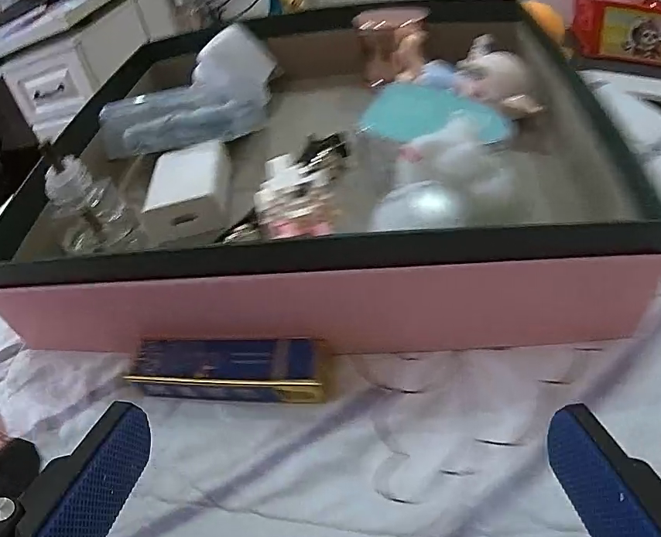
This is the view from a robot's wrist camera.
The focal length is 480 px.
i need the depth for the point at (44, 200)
Approximately 22.1 centimetres.
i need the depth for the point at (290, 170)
Approximately 18.4 centimetres.
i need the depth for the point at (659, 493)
Approximately 6.4 centimetres.
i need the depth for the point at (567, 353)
Approximately 16.0 centimetres.
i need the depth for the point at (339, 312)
Approximately 16.0 centimetres.
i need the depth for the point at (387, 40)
Approximately 26.6 centimetres.
